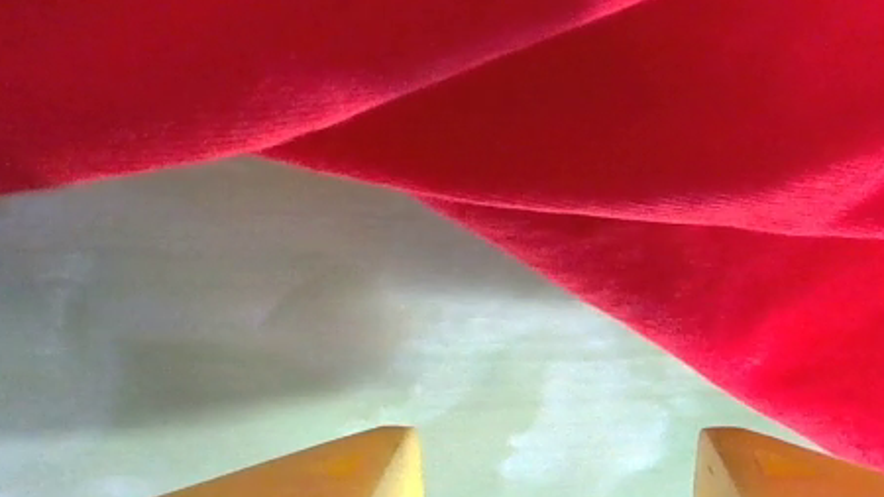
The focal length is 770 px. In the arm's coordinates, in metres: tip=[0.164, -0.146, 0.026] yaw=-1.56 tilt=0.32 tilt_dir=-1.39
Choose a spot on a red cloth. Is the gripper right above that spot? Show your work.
Red cloth: pixel (704, 99)
Spot straight below the gripper: (525, 345)
Offset right in the image ≈ 0.020 m
Offset up in the image ≈ 0.036 m
Image right, in the arm's axes = (cos(yaw), sin(yaw)) = (cos(-1.56), sin(-1.56)) = (0.011, -1.000)
Image up, in the arm's axes = (-sin(yaw), cos(yaw)) = (1.000, 0.011)
Move = offset right × image right + offset up × image up = 0.020 × (0.011, -1.000) + 0.036 × (1.000, 0.011) = (0.036, -0.020) m
Goal = tip + move = (0.164, -0.146) + (0.036, -0.020) = (0.200, -0.166) m
Distance to move = √(0.036² + (-0.020)²) = 0.041 m
Lined up (within 0.02 m)? 0.041 ≥ 0.02, so no
